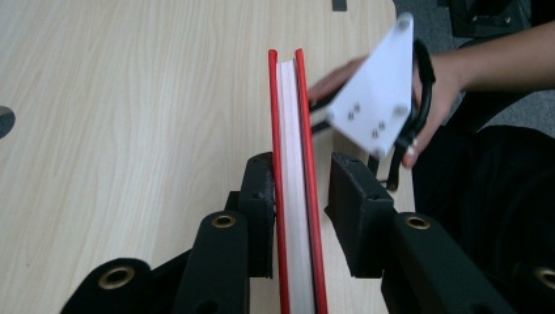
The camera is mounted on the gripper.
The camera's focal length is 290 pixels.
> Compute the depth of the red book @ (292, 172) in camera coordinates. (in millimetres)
96mm
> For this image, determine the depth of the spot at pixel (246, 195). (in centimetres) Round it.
8cm
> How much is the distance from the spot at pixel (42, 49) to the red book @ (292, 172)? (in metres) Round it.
0.46m
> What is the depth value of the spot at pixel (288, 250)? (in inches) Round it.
3in
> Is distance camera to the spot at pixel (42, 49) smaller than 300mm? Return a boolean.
False
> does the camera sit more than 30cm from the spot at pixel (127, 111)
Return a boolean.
True
